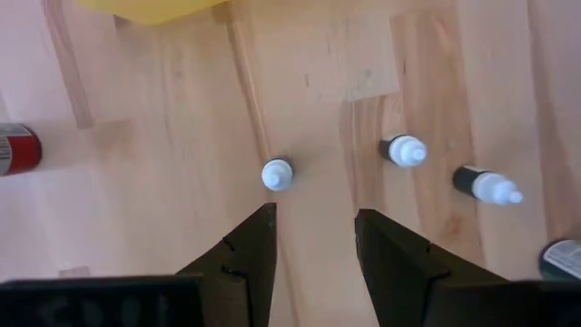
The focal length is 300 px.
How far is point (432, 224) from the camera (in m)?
0.206
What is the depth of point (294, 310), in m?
0.216
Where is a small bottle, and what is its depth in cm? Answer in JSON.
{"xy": [481, 183], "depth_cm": 17.1}
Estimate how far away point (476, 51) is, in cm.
18.9
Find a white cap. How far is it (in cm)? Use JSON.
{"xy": [277, 172], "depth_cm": 16.2}
